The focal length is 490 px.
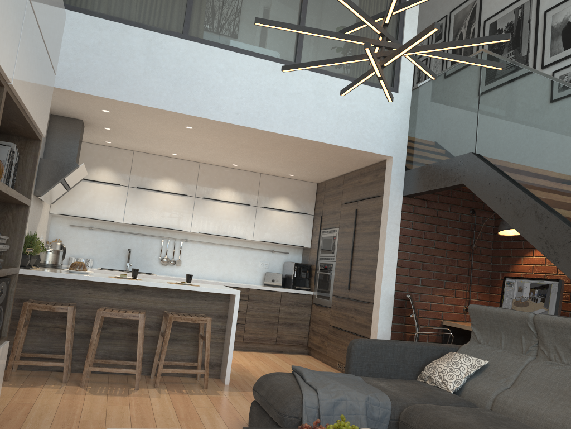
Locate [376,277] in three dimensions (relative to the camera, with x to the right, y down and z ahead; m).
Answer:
(0.95, 0.66, 5.21)

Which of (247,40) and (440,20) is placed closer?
(247,40)

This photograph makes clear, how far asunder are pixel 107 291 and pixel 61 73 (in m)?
1.93

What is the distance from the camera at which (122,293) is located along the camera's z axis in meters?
4.48

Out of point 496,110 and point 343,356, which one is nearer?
point 496,110

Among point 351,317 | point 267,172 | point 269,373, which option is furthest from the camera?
point 267,172

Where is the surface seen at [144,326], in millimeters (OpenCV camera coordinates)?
(-1231, 973, 4305)

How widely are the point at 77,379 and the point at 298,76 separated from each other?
3.42 metres

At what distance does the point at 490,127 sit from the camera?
13.6 ft

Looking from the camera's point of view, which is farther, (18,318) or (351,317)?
(351,317)

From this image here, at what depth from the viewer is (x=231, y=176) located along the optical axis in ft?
22.3

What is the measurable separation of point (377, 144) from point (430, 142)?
537 millimetres

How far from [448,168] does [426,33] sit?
282 centimetres

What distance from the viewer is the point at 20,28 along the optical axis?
2025mm

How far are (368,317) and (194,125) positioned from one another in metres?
2.68

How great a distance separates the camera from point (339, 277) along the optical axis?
604cm

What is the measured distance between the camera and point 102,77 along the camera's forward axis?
435 centimetres

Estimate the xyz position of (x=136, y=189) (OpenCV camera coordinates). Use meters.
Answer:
(-1.92, -0.32, 6.38)

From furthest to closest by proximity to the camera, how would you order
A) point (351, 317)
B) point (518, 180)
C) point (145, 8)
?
point (351, 317), point (145, 8), point (518, 180)

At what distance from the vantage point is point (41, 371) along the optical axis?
420cm

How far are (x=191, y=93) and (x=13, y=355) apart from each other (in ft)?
8.70

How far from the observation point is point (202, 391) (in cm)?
416

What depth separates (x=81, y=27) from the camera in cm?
432
